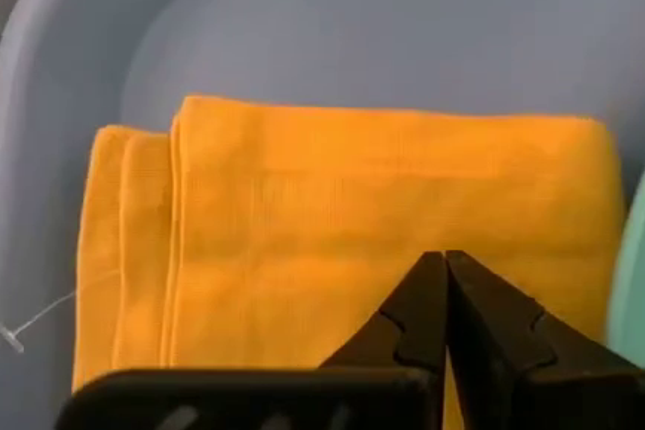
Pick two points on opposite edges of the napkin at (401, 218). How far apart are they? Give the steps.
Physical size: about 12.4 cm
Edge pixels: (77, 248), (622, 199)
Size in pixels = sqrt((622 - 77)^2 + (248 - 199)^2) = 547 px
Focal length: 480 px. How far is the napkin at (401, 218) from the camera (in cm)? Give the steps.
Distance = focal length * physical size / size in pixels = 480 * 12.4 / 547 = 10.9 cm
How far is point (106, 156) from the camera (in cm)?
11.1
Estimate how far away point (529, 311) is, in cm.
7.4
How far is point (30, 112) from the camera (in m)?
0.118
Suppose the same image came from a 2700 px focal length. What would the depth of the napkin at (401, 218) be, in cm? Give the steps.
Distance = focal length * physical size / size in pixels = 2700 * 12.4 / 547 = 61.2 cm
